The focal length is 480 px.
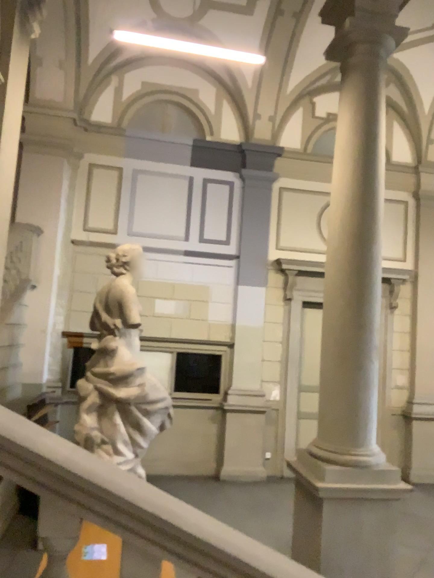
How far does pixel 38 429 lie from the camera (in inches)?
63.5

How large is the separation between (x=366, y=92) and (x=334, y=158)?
0.67 m

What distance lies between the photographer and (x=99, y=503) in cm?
149

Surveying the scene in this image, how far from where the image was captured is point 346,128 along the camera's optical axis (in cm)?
468

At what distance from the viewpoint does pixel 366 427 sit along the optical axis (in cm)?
436

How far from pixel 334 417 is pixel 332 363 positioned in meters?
0.49

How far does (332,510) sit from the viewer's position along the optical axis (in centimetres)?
415

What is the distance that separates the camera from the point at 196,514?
161 cm

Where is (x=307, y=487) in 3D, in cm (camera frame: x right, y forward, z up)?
(83, 442, -186)

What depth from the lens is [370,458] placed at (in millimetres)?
4293

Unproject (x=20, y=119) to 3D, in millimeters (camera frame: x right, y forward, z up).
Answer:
(-1817, 4375, 1544)

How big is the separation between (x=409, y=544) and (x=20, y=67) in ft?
17.6

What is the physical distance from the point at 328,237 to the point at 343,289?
1.86 ft

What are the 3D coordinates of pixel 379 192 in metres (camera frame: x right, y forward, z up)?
(1.55, 4.57, 0.92)

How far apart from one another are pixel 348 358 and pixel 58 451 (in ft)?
11.0

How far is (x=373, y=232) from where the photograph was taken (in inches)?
175

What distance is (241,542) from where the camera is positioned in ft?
5.34

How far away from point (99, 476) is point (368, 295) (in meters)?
3.41
